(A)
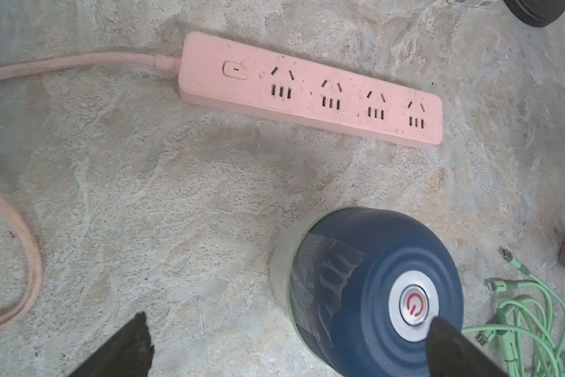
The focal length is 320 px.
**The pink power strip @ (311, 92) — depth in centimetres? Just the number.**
24.3

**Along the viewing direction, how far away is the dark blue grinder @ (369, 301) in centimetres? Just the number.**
13.9

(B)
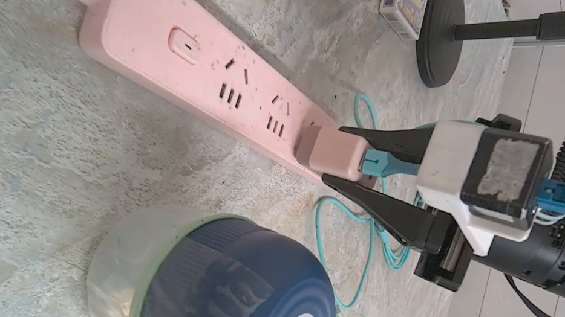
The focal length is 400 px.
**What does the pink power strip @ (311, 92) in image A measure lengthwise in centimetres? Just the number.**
22.2

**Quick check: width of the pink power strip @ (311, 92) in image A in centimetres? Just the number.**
4.7

